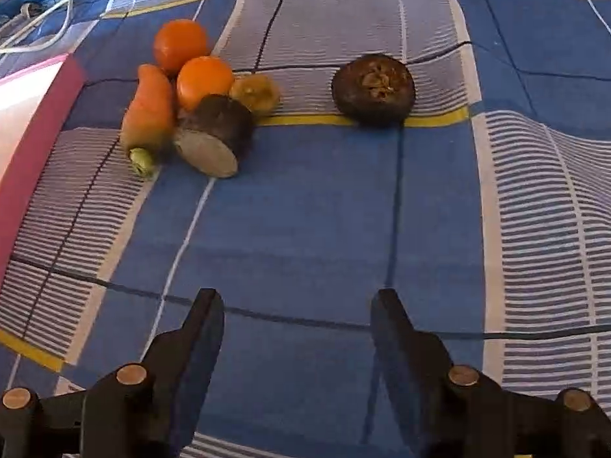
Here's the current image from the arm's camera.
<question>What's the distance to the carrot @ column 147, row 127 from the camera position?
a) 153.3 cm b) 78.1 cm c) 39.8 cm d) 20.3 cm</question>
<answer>d</answer>
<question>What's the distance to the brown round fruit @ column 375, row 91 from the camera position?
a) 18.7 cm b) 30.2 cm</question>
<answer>a</answer>
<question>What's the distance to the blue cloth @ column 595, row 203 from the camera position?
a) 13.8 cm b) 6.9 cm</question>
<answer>a</answer>
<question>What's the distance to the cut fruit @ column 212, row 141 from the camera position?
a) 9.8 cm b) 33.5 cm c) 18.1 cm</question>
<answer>c</answer>
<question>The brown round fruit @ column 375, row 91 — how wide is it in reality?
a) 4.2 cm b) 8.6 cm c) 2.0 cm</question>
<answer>a</answer>
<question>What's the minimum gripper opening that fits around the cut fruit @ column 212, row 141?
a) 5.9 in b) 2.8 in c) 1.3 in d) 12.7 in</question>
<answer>c</answer>
